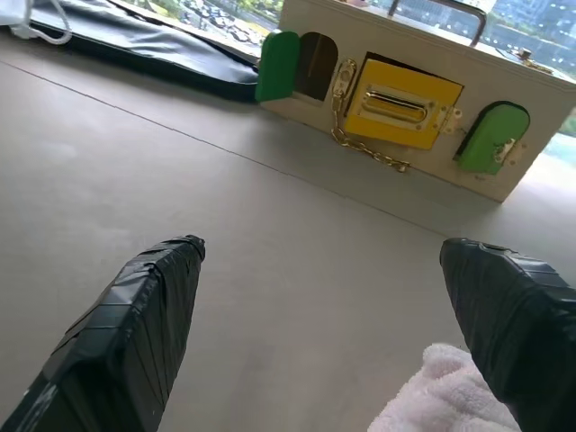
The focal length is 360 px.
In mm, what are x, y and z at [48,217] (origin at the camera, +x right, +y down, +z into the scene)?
(-132, 1, 197)

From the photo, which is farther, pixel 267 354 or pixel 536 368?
pixel 267 354

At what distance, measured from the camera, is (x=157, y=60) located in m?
0.360

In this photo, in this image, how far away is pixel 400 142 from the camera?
1.160ft

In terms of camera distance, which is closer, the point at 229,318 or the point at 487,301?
the point at 487,301

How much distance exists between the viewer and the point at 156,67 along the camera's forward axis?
36.7 cm

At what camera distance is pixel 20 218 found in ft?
0.623

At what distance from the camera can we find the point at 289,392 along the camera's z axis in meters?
0.152

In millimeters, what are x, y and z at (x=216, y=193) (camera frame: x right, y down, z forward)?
(-47, -16, 252)

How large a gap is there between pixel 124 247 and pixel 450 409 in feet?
0.564

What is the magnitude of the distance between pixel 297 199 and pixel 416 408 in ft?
0.553

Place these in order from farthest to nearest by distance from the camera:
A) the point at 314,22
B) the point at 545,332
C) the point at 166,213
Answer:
1. the point at 314,22
2. the point at 166,213
3. the point at 545,332

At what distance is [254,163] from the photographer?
0.298 metres

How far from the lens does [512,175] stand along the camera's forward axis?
0.350 m

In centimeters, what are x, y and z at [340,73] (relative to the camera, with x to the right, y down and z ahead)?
(5.5, -13.8, 34.1)

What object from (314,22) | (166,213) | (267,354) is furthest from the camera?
(314,22)

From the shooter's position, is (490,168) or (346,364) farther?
(490,168)

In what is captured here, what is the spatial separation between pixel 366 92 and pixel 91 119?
9.45 inches

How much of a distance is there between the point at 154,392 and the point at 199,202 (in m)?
0.180

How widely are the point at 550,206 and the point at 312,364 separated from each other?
0.359m

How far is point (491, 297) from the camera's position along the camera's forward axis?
0.253 feet

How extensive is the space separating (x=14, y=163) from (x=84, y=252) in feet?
0.281

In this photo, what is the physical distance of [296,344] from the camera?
0.172m
